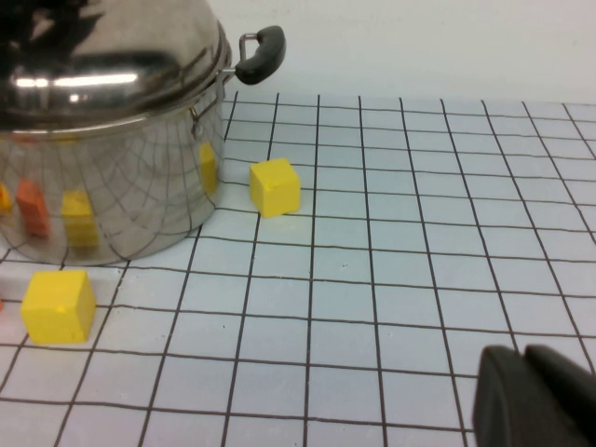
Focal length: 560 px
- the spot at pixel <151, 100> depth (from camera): 359 mm
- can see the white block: no
